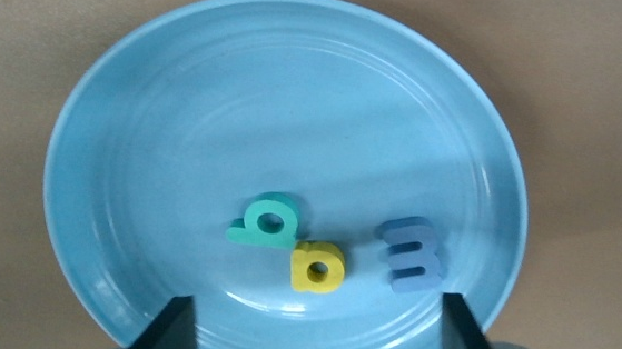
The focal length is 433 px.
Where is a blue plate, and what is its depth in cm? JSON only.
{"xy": [155, 149], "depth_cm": 18.5}
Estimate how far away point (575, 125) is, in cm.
18.5
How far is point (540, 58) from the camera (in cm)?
17.6
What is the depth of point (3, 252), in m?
0.214
